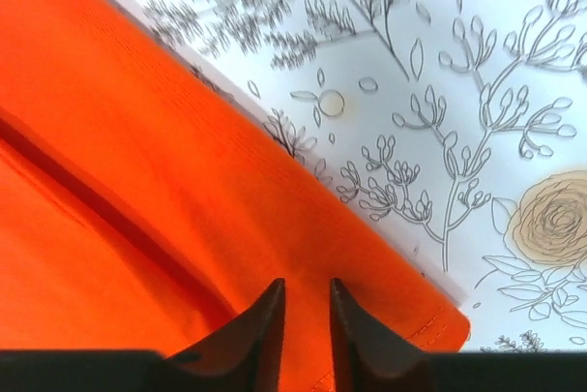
**from the fingertips, is the fabric at (156, 210) under 200 mm away
Reply YES or NO.**
YES

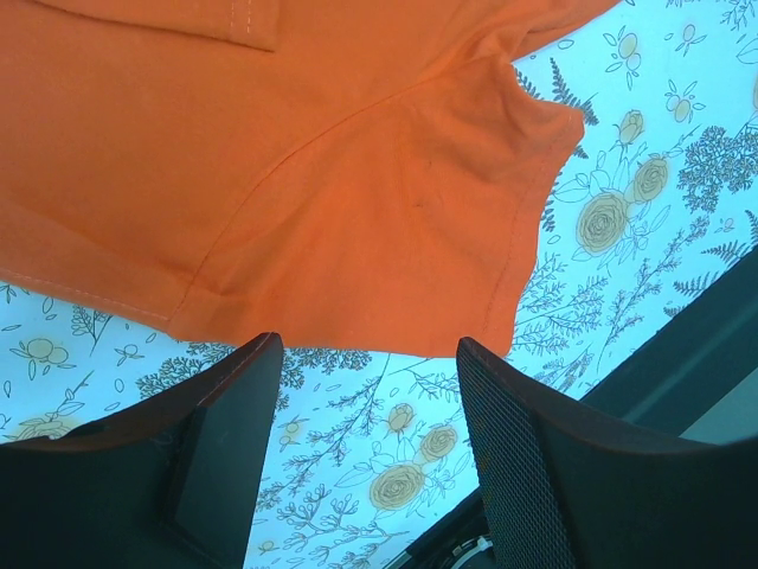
**from the fingertips, is the orange cloth at (325, 172) under 66 mm away
Reply YES or NO.**
NO

